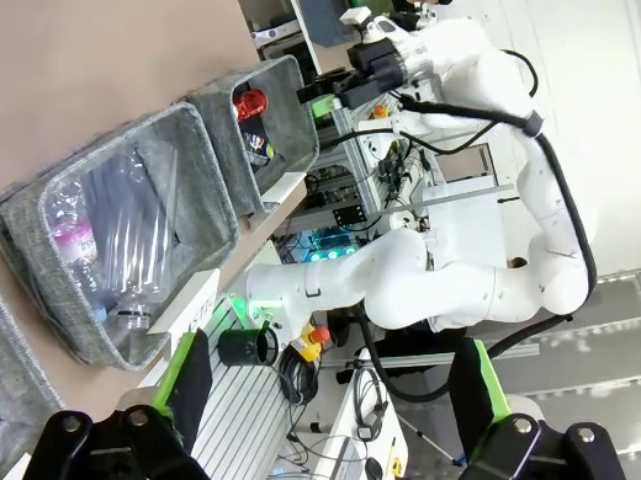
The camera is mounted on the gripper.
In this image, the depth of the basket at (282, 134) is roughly 3 ft.
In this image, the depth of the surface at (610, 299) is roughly 10 ft.
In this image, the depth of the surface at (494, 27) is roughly 9 ft.
